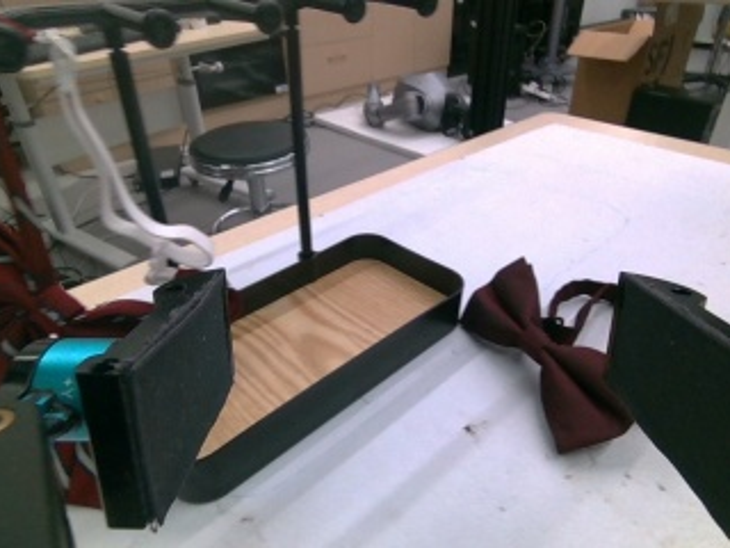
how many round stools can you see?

just one

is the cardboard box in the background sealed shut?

no, its flaps are open

Out of the point at (265, 229) and the point at (683, 250), which is closer in? Reply in plain English.

Of the point at (265, 229) and the point at (683, 250), the lower depth value goes to the point at (683, 250).

How far off is the point at (516, 478) from the white strap seen at (108, 160), in centimetres? Reply in plain English.

As the crow flies, the white strap seen at (108, 160) to the point at (516, 478) is 22.0 cm.

closer one? the white strap seen at (108, 160) / the point at (493, 387)
Reply in plain English.

Comparing the white strap seen at (108, 160) with the point at (493, 387), the nearer to the camera is the white strap seen at (108, 160).

For this image, determine the depth of the point at (516, 478). (Unit: centimetres) Reply in plain English.

In this image, the depth of the point at (516, 478) is roughly 22.7 cm.

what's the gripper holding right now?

it isn't holding anything, as its jaws are wide open.

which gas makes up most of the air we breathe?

nitrogen

